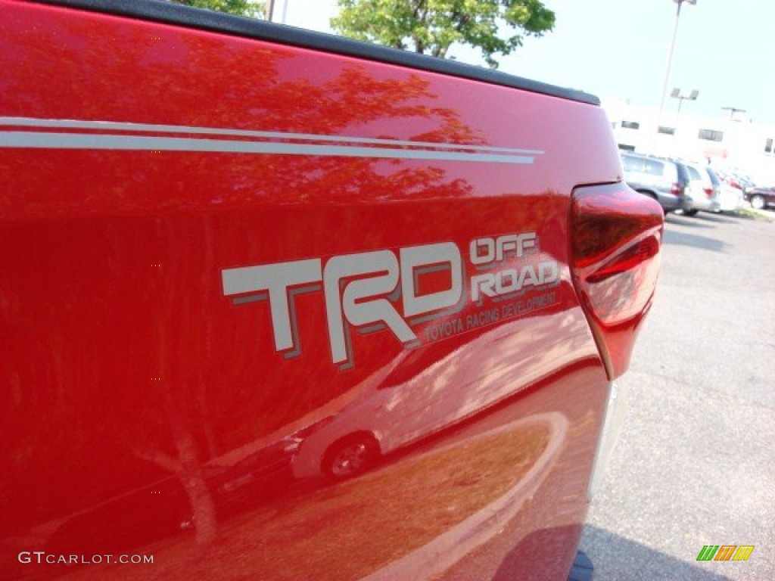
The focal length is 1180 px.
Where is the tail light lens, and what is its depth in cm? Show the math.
Location: (614, 265)
Edge pixels: (613, 184), (617, 377)
Apparent size = √((617 − 613)² + (377 − 184)²) = 193 px
Physical size ≈ 35.0 cm
Depth = focal length × physical size ÷ apparent size = 1180 × 35.0 ÷ 193 = 214.0 cm
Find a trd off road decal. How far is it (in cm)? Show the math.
Location: (403, 290)
Edge pixels: (224, 294), (558, 276)
Apparent size = √((558 − 224)² + (294 − 276)²) = 334 px
Physical size ≈ 49.2 cm
Depth = focal length × physical size ÷ apparent size = 1180 × 49.2 ÷ 334 = 173.8 cm
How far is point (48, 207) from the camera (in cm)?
142.3
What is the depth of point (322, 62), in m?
1.681
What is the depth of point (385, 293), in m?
1.694
